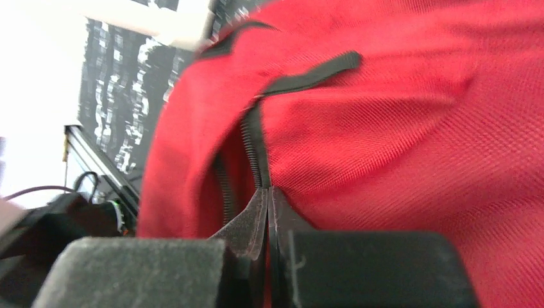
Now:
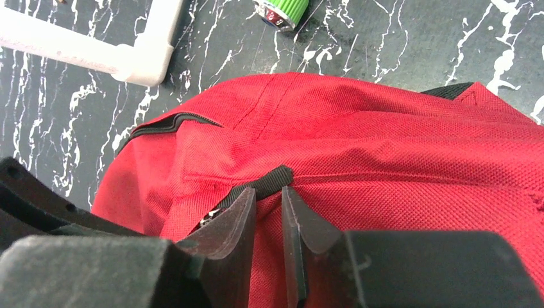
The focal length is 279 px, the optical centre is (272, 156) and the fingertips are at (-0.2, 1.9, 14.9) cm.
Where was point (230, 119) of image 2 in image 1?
[290, 23]
